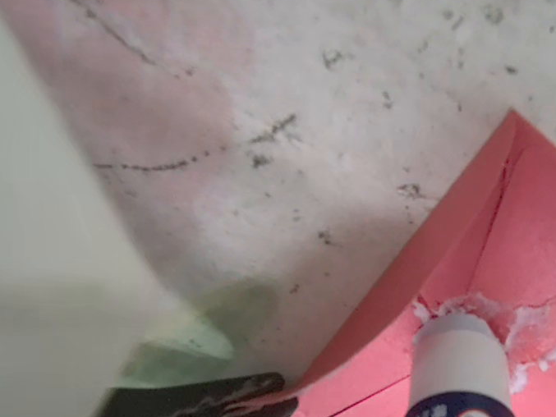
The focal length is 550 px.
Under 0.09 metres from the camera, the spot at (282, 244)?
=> No.
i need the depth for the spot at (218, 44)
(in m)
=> 0.116 metres.
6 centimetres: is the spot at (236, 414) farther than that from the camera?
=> Yes.
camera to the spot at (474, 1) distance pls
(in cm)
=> 9.7 centimetres.
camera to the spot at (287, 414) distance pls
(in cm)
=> 13.6 centimetres.
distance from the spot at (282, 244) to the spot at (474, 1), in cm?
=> 6.2 centimetres.
